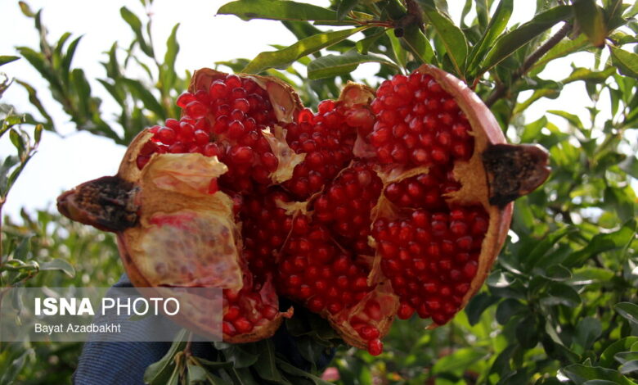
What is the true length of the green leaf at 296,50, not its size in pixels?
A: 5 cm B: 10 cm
A
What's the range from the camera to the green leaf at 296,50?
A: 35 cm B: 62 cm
A
